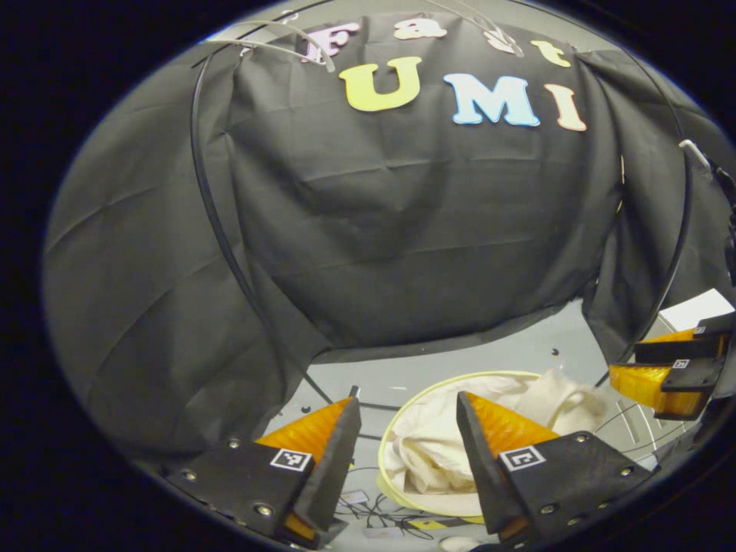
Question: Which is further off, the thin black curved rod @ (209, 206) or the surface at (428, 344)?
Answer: The surface at (428, 344)

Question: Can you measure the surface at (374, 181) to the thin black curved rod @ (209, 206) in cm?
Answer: About 51.9 cm

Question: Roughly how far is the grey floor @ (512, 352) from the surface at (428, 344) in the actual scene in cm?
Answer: About 40.0 cm

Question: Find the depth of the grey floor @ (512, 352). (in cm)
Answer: About 92.0 cm

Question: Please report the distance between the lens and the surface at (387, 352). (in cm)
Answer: About 113.4 cm

